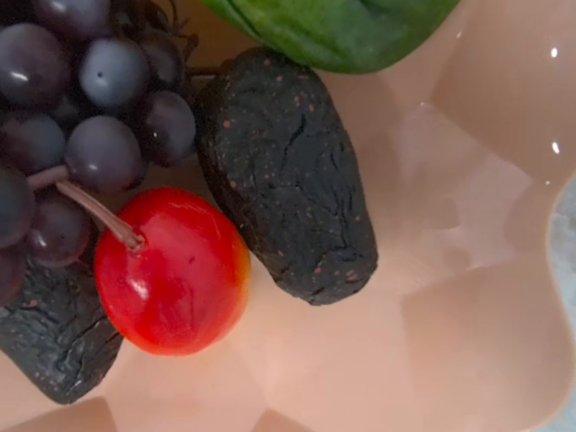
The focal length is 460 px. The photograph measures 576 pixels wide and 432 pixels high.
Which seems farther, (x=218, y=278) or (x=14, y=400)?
(x=14, y=400)

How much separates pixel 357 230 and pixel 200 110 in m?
0.06

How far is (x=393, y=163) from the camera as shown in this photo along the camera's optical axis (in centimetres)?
18.6

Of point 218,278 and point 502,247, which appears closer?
point 218,278

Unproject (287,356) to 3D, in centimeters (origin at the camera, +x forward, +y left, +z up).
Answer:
(19.9, 0.2, -5.8)

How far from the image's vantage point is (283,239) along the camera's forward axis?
0.15 meters

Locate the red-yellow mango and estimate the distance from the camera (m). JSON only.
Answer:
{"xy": [169, 273], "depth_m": 0.124}

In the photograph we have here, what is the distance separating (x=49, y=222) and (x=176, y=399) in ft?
0.35

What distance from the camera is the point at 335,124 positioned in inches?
6.04

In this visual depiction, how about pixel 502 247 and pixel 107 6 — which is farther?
pixel 502 247

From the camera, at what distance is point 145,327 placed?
12.6cm

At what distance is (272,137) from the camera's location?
143 mm

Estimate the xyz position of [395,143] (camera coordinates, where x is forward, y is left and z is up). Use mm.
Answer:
(185, -39, 25)

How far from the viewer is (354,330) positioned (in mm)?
195

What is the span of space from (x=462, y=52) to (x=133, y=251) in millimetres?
124

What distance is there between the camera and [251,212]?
146 mm

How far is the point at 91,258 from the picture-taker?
13.3 cm

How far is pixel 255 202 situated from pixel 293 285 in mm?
32
